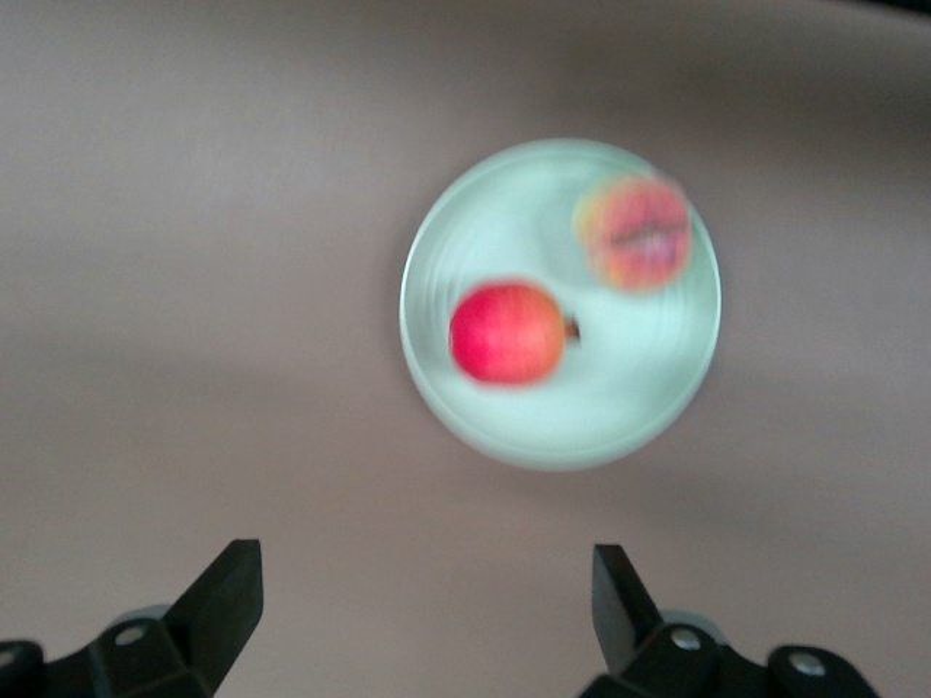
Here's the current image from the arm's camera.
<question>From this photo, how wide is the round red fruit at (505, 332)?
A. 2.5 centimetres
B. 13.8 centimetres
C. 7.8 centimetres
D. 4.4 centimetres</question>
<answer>C</answer>
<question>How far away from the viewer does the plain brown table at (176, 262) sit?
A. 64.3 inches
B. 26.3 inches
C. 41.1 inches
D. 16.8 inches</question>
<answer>D</answer>
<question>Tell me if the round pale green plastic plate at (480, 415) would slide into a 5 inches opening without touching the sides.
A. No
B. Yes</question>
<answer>A</answer>
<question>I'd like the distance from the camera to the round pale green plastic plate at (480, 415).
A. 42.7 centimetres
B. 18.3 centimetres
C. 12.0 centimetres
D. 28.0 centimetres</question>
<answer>A</answer>
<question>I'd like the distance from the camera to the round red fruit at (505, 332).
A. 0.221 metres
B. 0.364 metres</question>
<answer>B</answer>
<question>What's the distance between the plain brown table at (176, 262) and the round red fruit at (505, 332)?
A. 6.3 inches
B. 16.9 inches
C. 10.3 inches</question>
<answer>C</answer>
